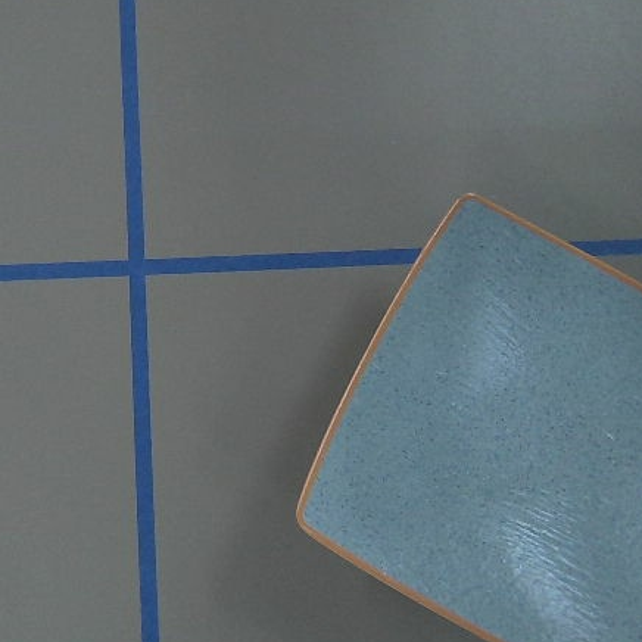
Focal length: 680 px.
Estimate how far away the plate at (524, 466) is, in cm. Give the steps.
Actual size: about 21.4 cm
Edges: (452, 621), (635, 280)
Size in pixels = sqrt((635 - 452)^2 + (621 - 280)^2) = 387 px
Depth = focal length * actual size / size in pixels = 680 * 21.4 / 387 = 37.6 cm
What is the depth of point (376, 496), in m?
0.37
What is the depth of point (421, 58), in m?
0.46
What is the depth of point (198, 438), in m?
0.42
